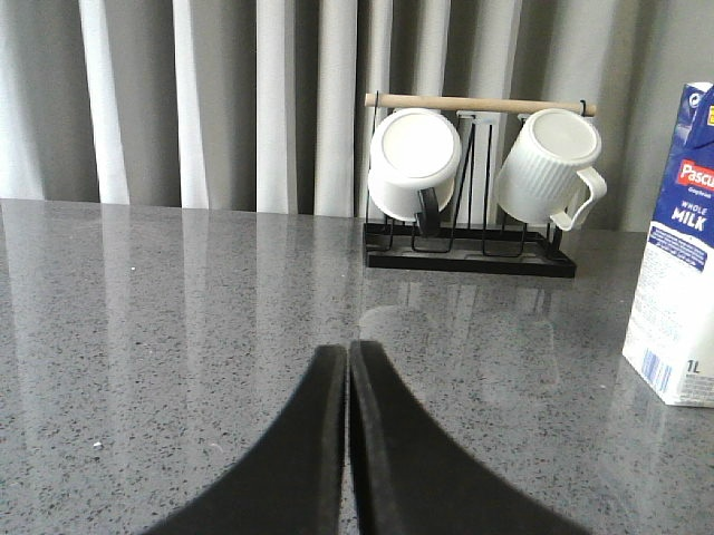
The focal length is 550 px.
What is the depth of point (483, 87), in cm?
72.2
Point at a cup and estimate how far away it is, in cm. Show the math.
Pixel: (553, 153)
Opposite edges: (531, 223), (585, 119)
Span in pixels = sqrt((585 - 531)^2 + (223 - 119)^2) = 117 px
Physical span ≈ 11.4 cm
Distance = focal length * physical span / span in pixels = 550 * 11.4 / 117 = 53.6 cm
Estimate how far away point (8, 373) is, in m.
0.355
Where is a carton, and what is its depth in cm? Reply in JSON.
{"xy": [667, 348], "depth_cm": 36.3}
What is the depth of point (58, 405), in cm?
32.6
